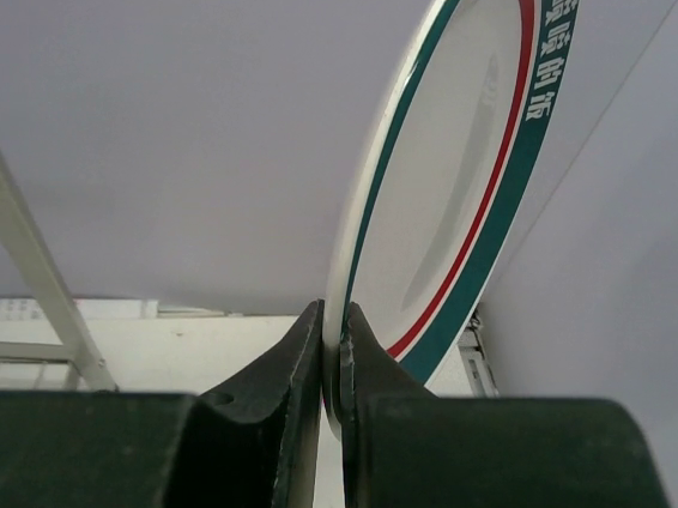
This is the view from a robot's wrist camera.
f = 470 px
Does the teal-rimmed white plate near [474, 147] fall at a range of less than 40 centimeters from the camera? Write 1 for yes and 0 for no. 1
